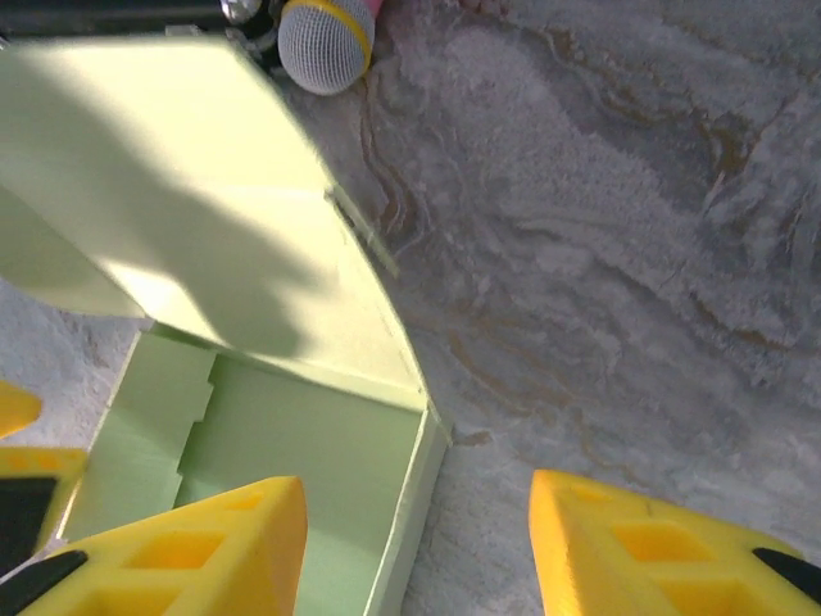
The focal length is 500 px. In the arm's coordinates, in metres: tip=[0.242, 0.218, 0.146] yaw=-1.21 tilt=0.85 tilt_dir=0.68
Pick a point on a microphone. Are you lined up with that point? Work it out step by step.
Microphone: pixel (325, 39)
Spot straight below the gripper: (519, 492)
Error right in the image ≈ -0.072 m
Error up in the image ≈ 0.222 m
Image right, in the arm's axes = (cos(yaw), sin(yaw)) = (cos(-1.21), sin(-1.21)) = (0.353, -0.936)
Image up, in the arm's axes = (-sin(yaw), cos(yaw)) = (0.936, 0.353)
Move = error right · image right + error up · image up = -0.072 · (0.353, -0.936) + 0.222 · (0.936, 0.353) = (0.182, 0.146) m
Goal = tip + move = (0.242, 0.218) + (0.182, 0.146) = (0.424, 0.364) m
Distance to move = √(0.182² + 0.146²) = 0.233 m
Lined up (within 0.02 m)? 0.233 ≥ 0.02, so no
